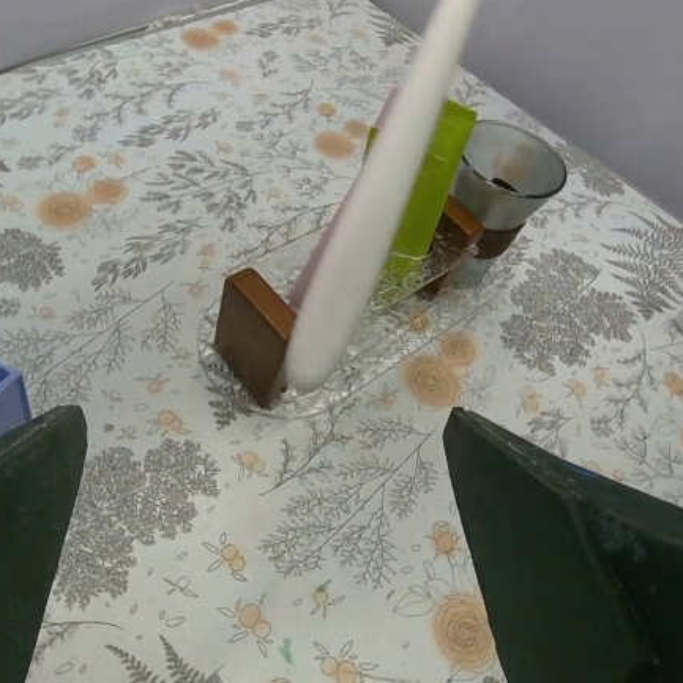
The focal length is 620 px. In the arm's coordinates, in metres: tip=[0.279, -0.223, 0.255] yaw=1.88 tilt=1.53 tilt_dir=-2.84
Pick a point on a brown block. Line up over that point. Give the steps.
Brown block: pixel (254, 317)
Where the gripper would land: (185, 638)
Error right in the picture: about 0.020 m
Error up in the picture: about 0.160 m
Picture right, in the arm's axes = (cos(yaw), sin(yaw)) = (cos(1.88), sin(1.88)) = (-0.304, 0.953)
Picture up, in the arm's axes = (-sin(yaw), cos(yaw)) = (-0.953, -0.304)
Move = error right * picture right + error up * picture up = 0.020 * (-0.304, 0.953) + 0.160 * (-0.953, -0.304) = (-0.159, -0.030) m
New position = tip + move = (0.279, -0.223) + (-0.159, -0.030) = (0.120, -0.253) m
Length of the move = sqrt((-0.159)^2 + (-0.030)^2) = 0.162 m
Already lined up (within 0.02 m)? 0.162 >= 0.02, so no
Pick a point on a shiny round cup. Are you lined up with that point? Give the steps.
Shiny round cup: pixel (513, 172)
Where the gripper would land: (185, 638)
Error right in the picture: about 0.217 m
Error up in the picture: about 0.324 m
Picture right, in the arm's axes = (cos(yaw), sin(yaw)) = (cos(1.88), sin(1.88)) = (-0.304, 0.953)
Picture up, in the arm's axes = (-sin(yaw), cos(yaw)) = (-0.953, -0.304)
Move = error right * picture right + error up * picture up = 0.217 * (-0.304, 0.953) + 0.324 * (-0.953, -0.304) = (-0.375, 0.108) m
New position = tip + move = (0.279, -0.223) + (-0.375, 0.108) = (-0.096, -0.115) m
Length of the move = sqrt((-0.375)^2 + 0.108^2) = 0.390 m
Lined up (within 0.02 m)? 0.390 >= 0.02, so no
